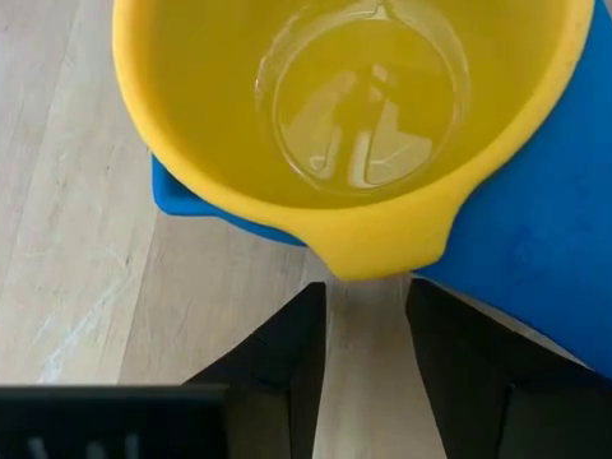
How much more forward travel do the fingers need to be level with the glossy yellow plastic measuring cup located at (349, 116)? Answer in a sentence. Looking down the gripper's axis, the fingertips are behind the glossy yellow plastic measuring cup located at (349, 116) by 0.8 cm.
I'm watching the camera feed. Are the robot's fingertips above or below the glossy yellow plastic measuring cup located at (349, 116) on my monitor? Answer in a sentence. In the picture, the robot's fingertips are below the glossy yellow plastic measuring cup located at (349, 116).
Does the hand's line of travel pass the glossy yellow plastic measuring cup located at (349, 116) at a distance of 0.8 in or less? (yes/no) no
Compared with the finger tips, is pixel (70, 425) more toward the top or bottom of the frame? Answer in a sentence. Pixel (70, 425) is closer to the bottom edge than the finger tips.
